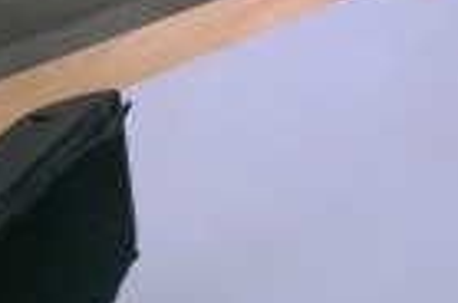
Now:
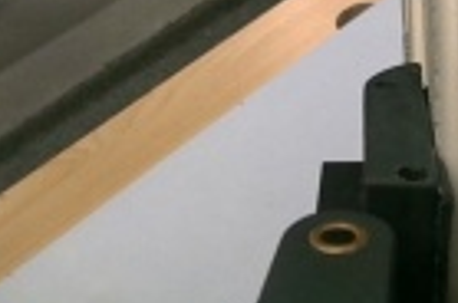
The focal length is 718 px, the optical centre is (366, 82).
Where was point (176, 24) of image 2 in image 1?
hidden
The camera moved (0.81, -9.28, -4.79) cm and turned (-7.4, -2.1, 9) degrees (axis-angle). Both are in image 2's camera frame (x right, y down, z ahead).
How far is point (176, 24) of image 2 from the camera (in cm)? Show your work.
Same point in image 1: hidden, so can't triangulate
Depth ≈ 165.2 cm
